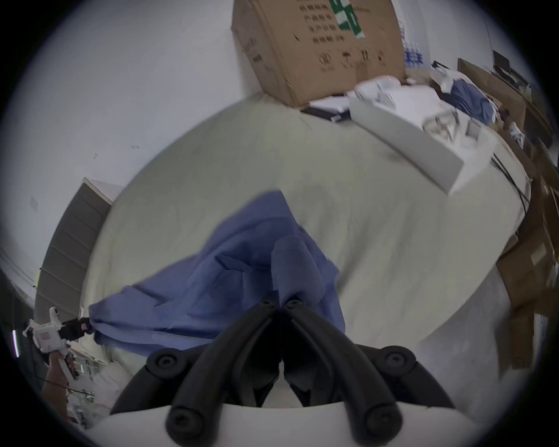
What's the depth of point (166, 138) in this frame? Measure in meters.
0.839 m

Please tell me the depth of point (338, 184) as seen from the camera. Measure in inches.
8.9 in

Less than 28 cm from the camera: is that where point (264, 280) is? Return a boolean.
true

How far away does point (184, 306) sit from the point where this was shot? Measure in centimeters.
19.7 cm

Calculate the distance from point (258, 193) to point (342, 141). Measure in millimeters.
188 mm

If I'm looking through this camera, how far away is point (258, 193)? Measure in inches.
10.5 in

